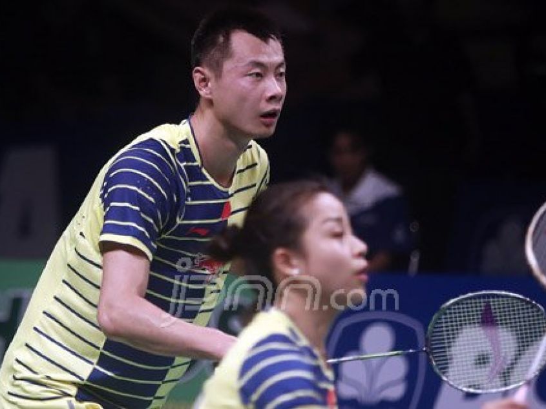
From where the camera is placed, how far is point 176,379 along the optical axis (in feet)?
29.6

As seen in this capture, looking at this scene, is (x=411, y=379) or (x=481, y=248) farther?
(x=481, y=248)

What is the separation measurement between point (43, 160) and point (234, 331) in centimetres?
414

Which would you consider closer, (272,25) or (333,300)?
(333,300)

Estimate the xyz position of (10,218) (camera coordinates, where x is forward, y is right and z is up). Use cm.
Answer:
(1838, -164, -9)

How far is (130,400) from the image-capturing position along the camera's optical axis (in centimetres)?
867

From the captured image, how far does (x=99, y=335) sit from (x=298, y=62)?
558 inches

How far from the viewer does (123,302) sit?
308 inches

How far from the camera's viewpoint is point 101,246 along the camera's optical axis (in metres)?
8.08

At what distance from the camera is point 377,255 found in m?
16.6

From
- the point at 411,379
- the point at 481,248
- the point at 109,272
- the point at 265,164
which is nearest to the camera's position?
the point at 109,272

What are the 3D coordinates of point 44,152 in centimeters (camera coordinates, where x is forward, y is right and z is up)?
(1861, -145, 33)

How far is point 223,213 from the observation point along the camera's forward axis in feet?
29.1

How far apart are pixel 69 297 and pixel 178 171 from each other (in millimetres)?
483

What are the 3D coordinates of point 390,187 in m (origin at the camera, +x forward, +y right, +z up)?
(16.89, 0.68, 0.10)

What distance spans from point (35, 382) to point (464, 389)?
1.23 m

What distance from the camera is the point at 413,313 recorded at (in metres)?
13.9

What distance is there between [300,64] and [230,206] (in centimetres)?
1359

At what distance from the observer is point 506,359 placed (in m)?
9.40

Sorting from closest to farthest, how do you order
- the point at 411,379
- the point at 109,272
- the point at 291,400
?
the point at 291,400 < the point at 109,272 < the point at 411,379

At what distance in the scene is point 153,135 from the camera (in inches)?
335

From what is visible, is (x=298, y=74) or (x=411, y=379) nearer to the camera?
(x=411, y=379)

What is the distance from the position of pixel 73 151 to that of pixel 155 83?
3890mm
